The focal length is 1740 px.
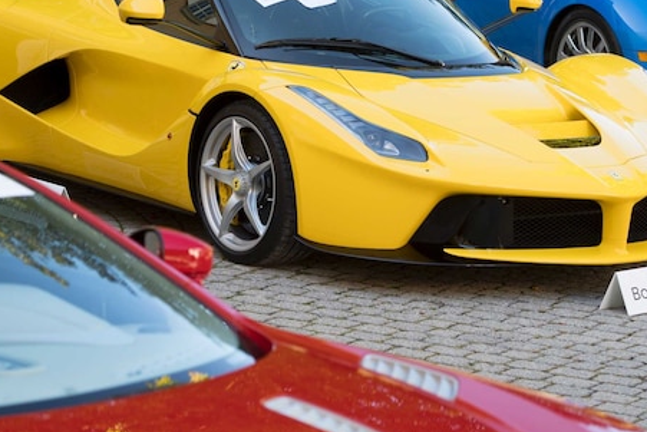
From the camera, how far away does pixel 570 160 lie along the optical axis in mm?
7094

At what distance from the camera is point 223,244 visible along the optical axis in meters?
7.59

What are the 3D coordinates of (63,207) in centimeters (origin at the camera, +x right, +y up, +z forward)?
(-60, 2, 404)

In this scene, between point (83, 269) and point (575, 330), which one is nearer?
point (83, 269)

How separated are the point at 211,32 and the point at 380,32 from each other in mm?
774

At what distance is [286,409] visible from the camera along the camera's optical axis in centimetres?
328

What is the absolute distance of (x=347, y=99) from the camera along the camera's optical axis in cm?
722

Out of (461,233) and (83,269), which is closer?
(83,269)

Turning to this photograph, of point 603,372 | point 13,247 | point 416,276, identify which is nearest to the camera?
point 13,247

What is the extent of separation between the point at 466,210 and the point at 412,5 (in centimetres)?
163

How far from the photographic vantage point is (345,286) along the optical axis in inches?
291

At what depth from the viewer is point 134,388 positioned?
333cm

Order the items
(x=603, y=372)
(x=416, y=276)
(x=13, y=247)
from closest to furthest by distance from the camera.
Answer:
1. (x=13, y=247)
2. (x=603, y=372)
3. (x=416, y=276)

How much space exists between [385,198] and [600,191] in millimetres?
866

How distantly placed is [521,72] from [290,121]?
4.54ft

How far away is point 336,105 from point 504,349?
4.32 ft

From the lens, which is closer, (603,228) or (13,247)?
(13,247)

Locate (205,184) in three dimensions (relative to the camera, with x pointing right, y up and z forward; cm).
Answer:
(-52, 14, 768)

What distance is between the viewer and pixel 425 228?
6.97 m

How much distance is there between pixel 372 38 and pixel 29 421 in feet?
16.4

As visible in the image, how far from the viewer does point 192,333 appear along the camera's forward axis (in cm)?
365

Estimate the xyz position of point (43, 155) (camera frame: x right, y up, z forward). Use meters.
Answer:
(-1.36, 0.29, 8.45)

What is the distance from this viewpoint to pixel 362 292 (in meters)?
7.31
